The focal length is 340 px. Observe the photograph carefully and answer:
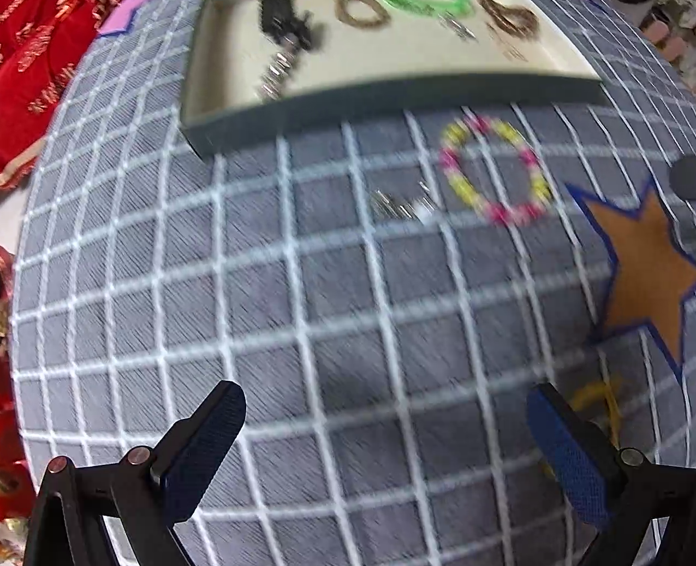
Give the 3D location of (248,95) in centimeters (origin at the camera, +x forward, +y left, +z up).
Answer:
(19.3, 7.0, 12.4)

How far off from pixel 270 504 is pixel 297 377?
68 millimetres

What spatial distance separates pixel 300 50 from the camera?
0.203 metres

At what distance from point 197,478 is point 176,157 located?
18.7cm

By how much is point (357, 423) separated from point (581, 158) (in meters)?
0.217

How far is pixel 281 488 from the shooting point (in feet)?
0.453

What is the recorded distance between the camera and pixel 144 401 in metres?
0.150

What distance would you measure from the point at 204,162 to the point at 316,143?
7.0 cm

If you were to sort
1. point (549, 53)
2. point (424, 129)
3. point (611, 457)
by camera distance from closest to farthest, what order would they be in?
point (611, 457) < point (424, 129) < point (549, 53)

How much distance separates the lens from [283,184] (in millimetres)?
176

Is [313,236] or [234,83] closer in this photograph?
[313,236]

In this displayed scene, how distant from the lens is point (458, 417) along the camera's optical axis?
0.143 m

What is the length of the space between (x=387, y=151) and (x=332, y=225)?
0.181 ft

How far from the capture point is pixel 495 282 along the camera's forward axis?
0.158 meters

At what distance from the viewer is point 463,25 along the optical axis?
0.211 m

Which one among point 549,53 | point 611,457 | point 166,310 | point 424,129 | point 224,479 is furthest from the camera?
point 549,53

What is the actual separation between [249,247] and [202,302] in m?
0.037

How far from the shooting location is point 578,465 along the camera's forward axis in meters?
0.060

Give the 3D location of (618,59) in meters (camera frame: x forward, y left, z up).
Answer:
(0.213, -0.283, 0.249)

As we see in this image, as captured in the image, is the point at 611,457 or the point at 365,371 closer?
the point at 611,457

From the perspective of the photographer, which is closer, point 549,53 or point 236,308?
point 236,308

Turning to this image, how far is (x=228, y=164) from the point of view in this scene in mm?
182

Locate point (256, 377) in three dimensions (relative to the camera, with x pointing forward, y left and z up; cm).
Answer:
(15.2, 4.4, -4.5)
